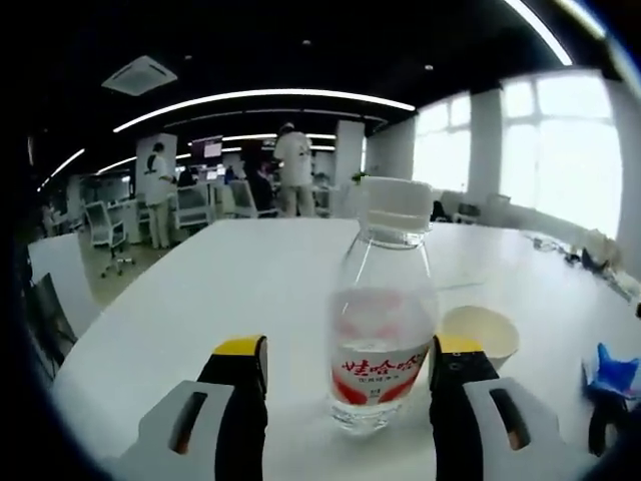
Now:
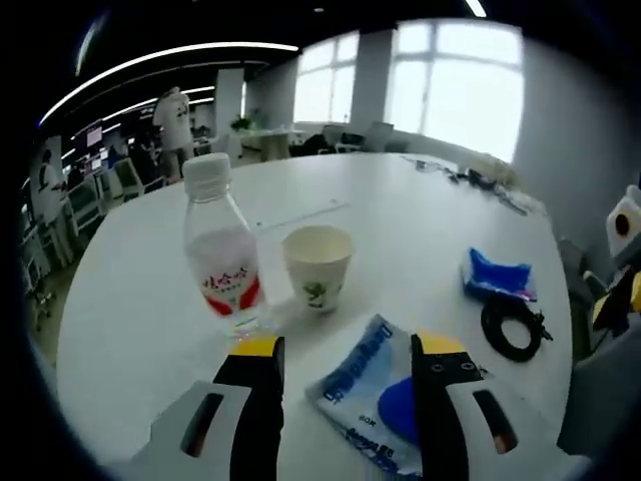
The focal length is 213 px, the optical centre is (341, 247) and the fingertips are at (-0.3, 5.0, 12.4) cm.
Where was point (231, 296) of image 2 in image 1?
[378, 387]
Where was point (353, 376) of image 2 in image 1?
out of view
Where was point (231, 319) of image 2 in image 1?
[358, 408]
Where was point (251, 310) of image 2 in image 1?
[388, 403]
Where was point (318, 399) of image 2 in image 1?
out of view
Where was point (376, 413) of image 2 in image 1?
out of view
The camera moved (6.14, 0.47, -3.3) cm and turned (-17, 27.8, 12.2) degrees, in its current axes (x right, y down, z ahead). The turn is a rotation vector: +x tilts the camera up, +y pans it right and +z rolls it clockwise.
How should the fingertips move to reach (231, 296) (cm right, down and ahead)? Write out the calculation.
Match in image 1: (378, 387)
Lens distortion: too large to triangulate
Depth ≈ 13.8 cm
Right of the camera ≈ -8.0 cm
Down from the camera ≈ 3.5 cm
From the fingertips = (right, down, depth) − fingertips = (-8.0, 3.5, 13.8) − (-0.3, 5.0, 12.4) = (-7.7, -1.5, 1.4) cm
If I closed now, would that point be between the fingertips? no
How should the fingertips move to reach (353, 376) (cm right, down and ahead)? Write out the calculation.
Match in image 1: out of view, so can't triangulate
Depth ≈ 15.8 cm
Right of the camera ≈ 1.0 cm
Down from the camera ≈ 11.0 cm
From the fingertips = (right, down, depth) − fingertips = (1.0, 11.0, 15.8) − (-0.3, 5.0, 12.4) = (1.3, 6.0, 3.4) cm
If I closed now, would that point be between the fingertips? no
